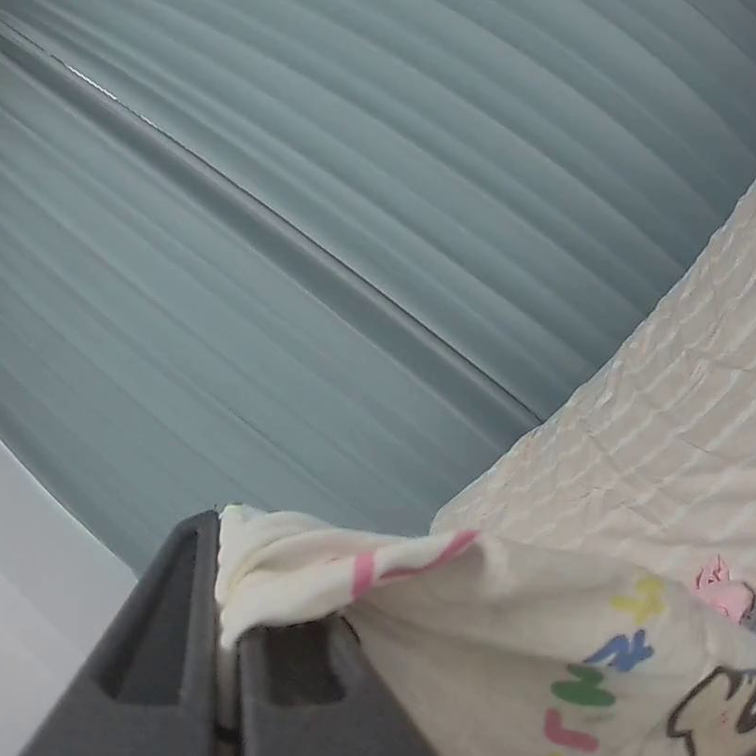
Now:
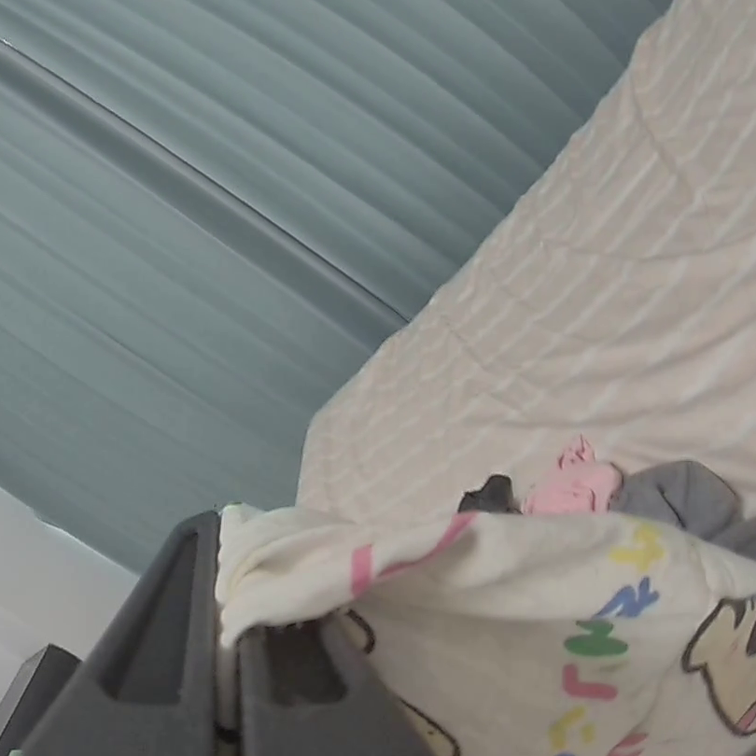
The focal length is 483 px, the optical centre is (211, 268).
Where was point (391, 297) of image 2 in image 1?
[527, 396]
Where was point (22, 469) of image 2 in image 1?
[129, 530]
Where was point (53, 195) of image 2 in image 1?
[190, 272]
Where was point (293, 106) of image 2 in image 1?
[433, 199]
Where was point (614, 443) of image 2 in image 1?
[748, 564]
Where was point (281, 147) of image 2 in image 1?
[420, 239]
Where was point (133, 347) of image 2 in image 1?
[256, 425]
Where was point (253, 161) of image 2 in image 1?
[391, 251]
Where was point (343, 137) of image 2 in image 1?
[482, 231]
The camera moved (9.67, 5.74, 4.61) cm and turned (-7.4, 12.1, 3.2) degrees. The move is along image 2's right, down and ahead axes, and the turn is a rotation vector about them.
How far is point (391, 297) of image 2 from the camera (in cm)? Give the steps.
Match in image 1: (527, 396)
Lens distortion: too large to triangulate
Estimated depth ~ 134.5 cm
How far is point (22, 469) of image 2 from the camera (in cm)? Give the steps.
Match in image 1: (129, 530)
Lens distortion: too large to triangulate
Estimated depth ~ 189.1 cm
